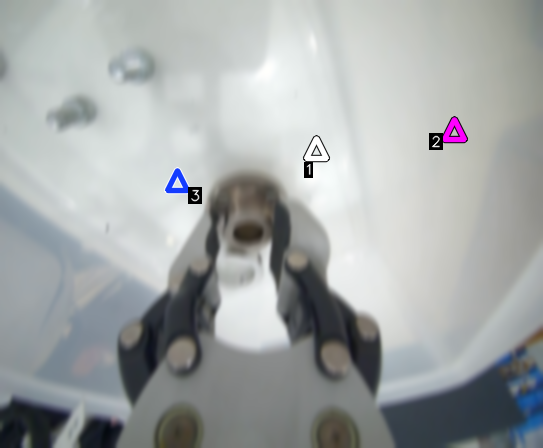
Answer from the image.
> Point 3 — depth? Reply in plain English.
Point 3 has a depth from the camera of 12.5 cm.
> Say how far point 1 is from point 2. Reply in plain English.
The direct distance between point 1 and point 2 works out to 8.2 cm.
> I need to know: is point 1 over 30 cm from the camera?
No.
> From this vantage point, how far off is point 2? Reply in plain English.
The distance between the lens and point 2 is 10.8 cm.
